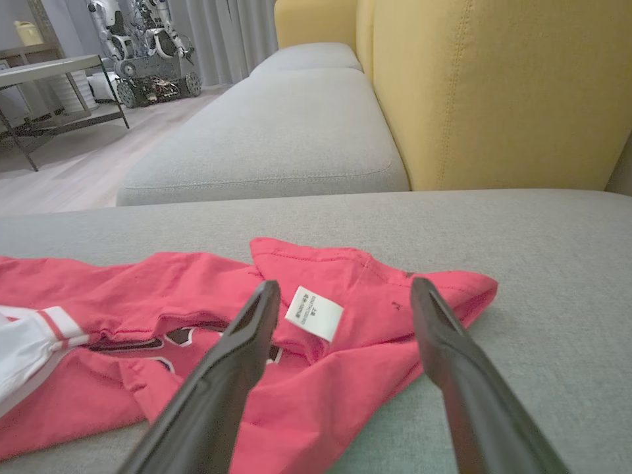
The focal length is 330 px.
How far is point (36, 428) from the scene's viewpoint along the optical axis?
0.608ft

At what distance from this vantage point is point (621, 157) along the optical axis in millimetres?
476

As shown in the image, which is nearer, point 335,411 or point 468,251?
point 335,411

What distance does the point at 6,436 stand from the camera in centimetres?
18.4

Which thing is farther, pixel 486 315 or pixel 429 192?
pixel 429 192

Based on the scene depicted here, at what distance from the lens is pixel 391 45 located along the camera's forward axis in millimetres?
841

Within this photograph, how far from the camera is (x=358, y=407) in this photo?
163 mm

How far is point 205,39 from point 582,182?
3.734 meters

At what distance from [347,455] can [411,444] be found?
3.5 centimetres

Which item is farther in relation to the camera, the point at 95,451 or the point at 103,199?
the point at 103,199

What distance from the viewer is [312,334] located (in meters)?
0.187

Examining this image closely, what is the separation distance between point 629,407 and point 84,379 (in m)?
0.327

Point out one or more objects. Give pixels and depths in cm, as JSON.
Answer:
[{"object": "yellow backrest", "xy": [511, 86], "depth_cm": 42.3}, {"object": "table", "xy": [18, 76], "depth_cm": 168.8}, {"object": "label", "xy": [313, 314], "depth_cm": 19.5}]

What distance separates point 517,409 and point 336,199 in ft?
1.205

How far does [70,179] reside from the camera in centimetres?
166.7

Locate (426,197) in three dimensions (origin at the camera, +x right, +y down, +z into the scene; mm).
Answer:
(137, -49, 399)

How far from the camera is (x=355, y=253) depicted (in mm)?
239

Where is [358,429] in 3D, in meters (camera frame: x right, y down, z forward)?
(0.022, 0.099, 0.157)
